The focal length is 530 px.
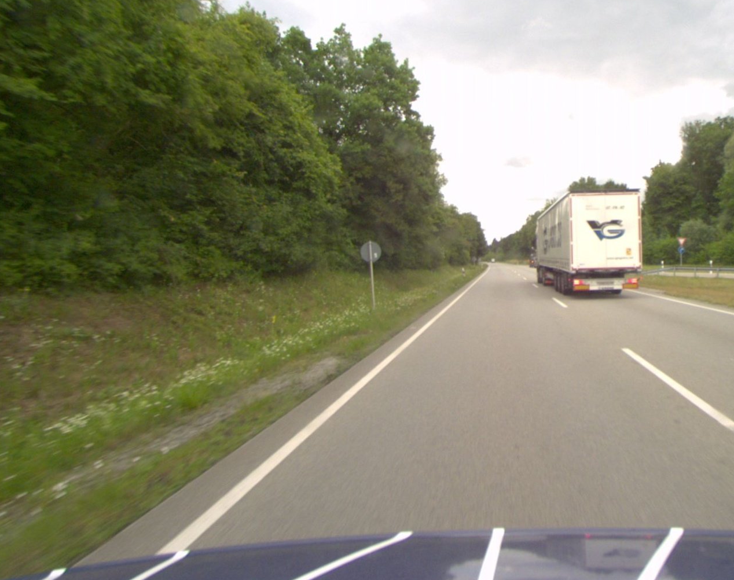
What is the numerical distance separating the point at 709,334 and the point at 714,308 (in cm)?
562

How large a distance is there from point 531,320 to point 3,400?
1034cm

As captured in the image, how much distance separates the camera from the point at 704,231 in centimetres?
6225

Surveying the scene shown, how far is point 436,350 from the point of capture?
9.95 meters

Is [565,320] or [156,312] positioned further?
[565,320]

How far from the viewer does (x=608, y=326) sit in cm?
1146

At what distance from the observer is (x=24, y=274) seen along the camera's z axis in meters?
10.0

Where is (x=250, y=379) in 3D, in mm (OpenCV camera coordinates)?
(-1564, 1319, 8615)

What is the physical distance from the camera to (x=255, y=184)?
18412mm

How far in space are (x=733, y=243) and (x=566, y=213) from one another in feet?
170

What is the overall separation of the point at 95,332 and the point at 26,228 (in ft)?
7.40

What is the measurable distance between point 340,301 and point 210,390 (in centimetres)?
1212

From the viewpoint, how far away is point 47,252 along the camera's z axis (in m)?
10.4

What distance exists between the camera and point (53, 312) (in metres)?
10.1

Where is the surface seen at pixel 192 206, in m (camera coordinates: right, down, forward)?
(-4.79, -2.49, 17.33)

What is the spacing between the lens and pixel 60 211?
36.3 ft

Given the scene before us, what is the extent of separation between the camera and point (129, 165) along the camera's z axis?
15595 millimetres

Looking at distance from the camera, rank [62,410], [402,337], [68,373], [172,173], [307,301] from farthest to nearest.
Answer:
[307,301] → [172,173] → [402,337] → [68,373] → [62,410]

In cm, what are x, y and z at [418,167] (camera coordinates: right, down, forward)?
(333, -726, 3128)

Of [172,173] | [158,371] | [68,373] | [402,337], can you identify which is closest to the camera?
[68,373]

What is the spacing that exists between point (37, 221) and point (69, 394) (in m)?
3.85

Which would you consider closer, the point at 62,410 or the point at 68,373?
the point at 62,410

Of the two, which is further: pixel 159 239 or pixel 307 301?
pixel 307 301
